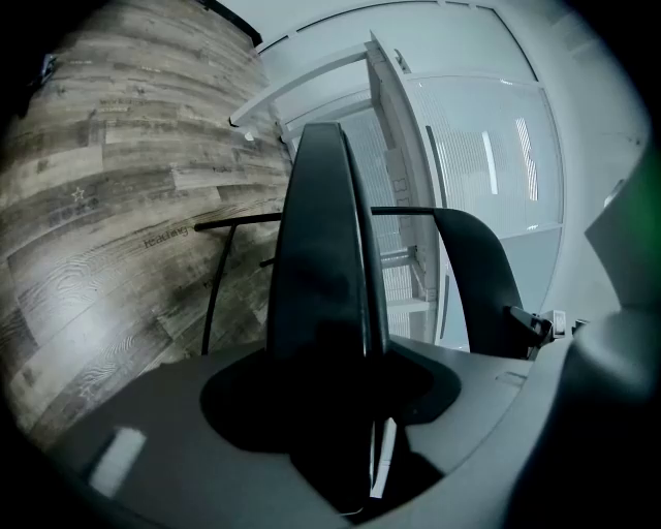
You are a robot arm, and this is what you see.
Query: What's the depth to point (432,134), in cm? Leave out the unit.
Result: 72.2
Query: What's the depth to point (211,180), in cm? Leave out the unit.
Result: 47.4
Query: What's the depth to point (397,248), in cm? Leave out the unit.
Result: 111.3
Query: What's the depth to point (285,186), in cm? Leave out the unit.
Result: 94.7
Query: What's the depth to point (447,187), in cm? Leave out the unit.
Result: 85.0
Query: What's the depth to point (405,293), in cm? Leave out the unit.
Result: 121.3
